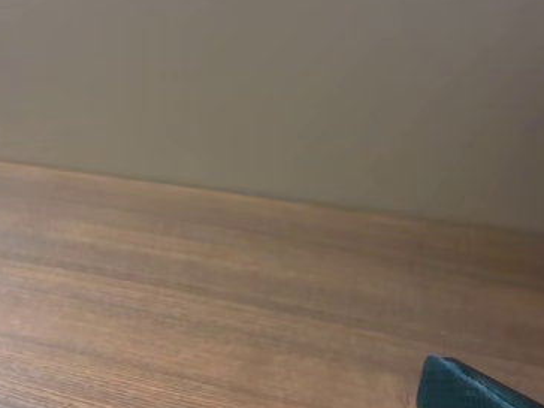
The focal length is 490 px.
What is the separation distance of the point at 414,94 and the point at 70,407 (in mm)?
471

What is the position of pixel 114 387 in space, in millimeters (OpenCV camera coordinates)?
(-109, 127, 321)

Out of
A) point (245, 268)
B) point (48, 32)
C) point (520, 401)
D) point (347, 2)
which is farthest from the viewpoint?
point (48, 32)

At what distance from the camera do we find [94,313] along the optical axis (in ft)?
1.270

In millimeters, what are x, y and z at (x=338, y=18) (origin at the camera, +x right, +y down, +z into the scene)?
(70, -202, 544)

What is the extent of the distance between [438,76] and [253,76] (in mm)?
204

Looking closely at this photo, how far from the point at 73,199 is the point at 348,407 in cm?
40.1

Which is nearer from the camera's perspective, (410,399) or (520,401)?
(520,401)

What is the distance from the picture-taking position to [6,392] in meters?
0.302

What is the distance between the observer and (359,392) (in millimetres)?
353

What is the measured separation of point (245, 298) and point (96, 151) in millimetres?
334

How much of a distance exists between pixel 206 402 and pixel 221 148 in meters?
0.360

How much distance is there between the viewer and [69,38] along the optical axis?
574mm

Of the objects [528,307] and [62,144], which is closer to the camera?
[528,307]

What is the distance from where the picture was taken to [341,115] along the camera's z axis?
0.589m

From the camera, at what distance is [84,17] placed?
0.563 metres

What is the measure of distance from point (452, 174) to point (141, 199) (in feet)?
1.225

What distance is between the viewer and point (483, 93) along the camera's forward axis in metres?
0.565

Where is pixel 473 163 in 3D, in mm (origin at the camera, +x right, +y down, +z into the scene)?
(228, -47, 600)

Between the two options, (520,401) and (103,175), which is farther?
(103,175)

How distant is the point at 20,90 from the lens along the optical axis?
0.608m

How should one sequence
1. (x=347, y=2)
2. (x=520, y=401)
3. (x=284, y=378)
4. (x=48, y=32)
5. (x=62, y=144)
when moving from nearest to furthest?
1. (x=520, y=401)
2. (x=284, y=378)
3. (x=347, y=2)
4. (x=48, y=32)
5. (x=62, y=144)

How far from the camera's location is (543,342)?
433mm
